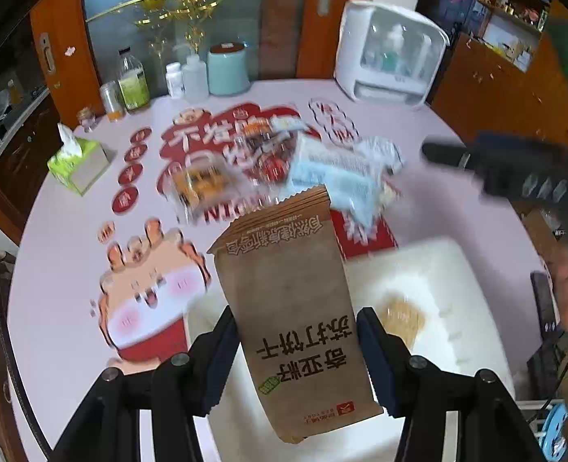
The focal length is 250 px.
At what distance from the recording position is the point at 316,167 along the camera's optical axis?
1.178ft

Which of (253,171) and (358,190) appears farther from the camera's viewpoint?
(253,171)

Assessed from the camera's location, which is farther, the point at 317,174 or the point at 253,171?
the point at 253,171

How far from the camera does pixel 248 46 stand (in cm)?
57.9

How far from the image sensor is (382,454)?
188 millimetres

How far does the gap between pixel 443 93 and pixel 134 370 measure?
8.351 ft

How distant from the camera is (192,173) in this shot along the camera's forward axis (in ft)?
1.150

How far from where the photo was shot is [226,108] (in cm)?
53.6

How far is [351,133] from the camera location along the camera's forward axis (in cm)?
50.6

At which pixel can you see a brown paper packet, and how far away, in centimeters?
(294,323), 11.0 centimeters

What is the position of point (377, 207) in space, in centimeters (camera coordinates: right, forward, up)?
(15.2, 38.8, 4.0)

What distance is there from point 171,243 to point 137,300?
3.73 inches

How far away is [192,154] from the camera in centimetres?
43.8

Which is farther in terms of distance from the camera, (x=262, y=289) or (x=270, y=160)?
(x=270, y=160)

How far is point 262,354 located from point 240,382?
172 millimetres

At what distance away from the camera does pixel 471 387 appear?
0.054 meters

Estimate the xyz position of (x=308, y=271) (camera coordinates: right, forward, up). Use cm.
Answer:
(1.1, 11.4, -1.9)

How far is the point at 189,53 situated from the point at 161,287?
2.031ft
